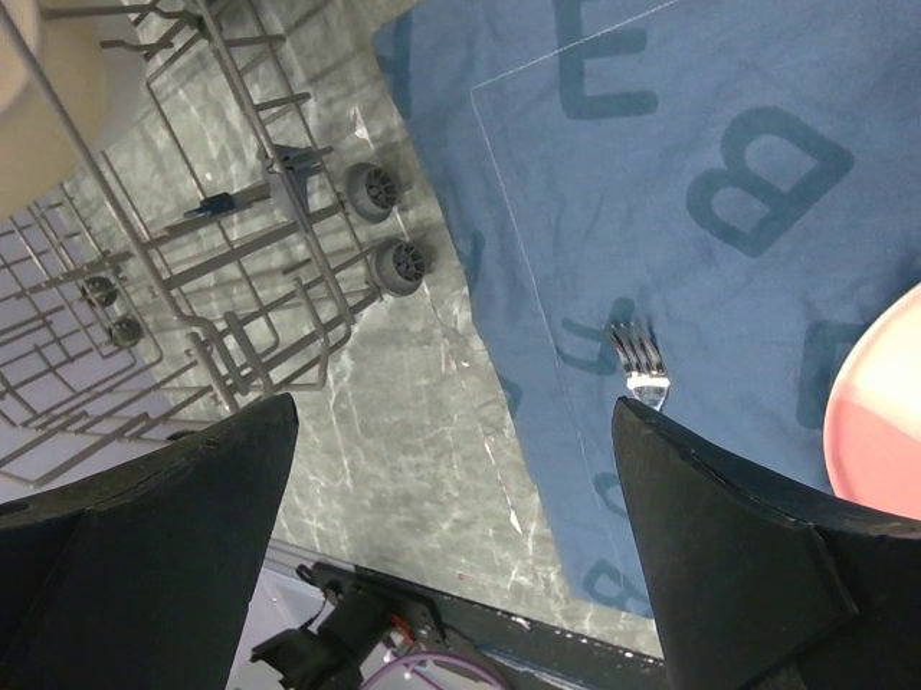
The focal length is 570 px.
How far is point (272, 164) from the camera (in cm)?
28.0
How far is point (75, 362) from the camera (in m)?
0.657
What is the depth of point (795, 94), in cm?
20.7
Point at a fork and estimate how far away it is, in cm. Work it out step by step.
Location: (641, 358)
Opposite edges: (625, 371), (661, 357)
Size in the image = sqrt((661 - 625)**2 + (371 - 357)**2) = 39 px
Actual size ~ 2.1 cm
Depth = focal length * actual size / size in the image = 570 * 2.1 / 39 = 30.7 cm
